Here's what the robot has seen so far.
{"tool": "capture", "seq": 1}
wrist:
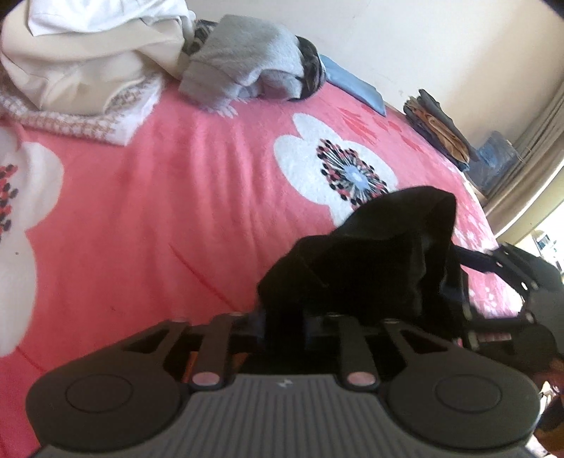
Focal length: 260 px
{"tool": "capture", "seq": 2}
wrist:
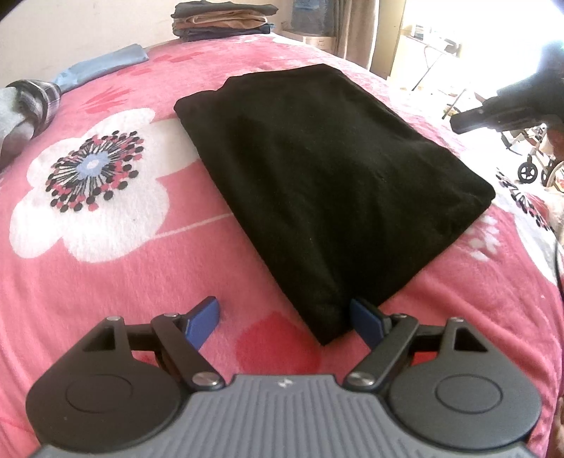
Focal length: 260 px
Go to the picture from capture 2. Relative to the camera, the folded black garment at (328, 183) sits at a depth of 7 inches.
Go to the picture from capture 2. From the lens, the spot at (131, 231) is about 7 inches away.
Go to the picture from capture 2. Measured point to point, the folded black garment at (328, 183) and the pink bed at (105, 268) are 7 inches apart.
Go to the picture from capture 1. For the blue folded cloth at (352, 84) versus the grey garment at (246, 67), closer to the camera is the grey garment.
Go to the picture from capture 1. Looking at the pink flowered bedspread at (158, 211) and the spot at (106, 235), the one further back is the pink flowered bedspread at (158, 211).
